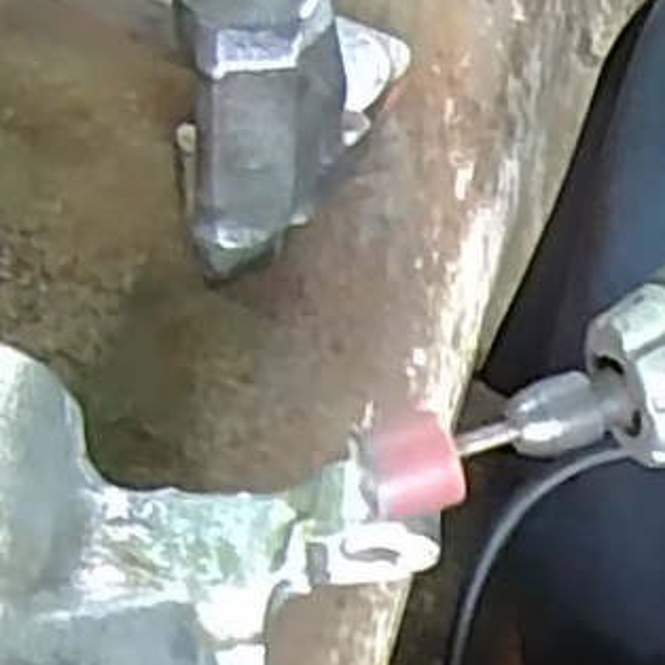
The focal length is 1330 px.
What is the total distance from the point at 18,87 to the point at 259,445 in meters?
0.121

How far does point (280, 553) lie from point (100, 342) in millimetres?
90

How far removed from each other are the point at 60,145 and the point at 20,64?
31 mm

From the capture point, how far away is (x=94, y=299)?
0.962 feet

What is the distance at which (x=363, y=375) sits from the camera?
28.7 cm

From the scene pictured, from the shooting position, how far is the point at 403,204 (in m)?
0.312

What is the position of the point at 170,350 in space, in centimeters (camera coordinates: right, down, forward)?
(-3.5, 0.4, 28.6)

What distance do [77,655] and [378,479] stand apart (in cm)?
5.0

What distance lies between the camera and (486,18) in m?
0.351

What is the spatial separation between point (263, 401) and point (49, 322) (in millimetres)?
52

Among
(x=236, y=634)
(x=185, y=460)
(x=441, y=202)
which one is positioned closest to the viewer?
(x=236, y=634)

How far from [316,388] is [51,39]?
0.126 meters

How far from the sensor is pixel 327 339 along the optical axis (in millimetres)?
288

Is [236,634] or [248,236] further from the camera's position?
[248,236]

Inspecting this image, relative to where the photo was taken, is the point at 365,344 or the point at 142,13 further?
the point at 142,13

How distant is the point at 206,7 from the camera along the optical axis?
0.840 feet

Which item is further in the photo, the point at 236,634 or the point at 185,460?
the point at 185,460

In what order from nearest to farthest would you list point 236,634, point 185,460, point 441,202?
point 236,634 < point 185,460 < point 441,202

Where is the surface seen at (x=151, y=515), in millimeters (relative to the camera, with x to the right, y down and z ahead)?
(-30, 30, 219)

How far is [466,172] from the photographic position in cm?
33.4

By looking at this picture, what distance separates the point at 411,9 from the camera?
0.344 meters

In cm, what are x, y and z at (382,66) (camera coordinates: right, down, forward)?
(1.2, -6.3, 31.1)

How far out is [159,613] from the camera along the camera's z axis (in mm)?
206
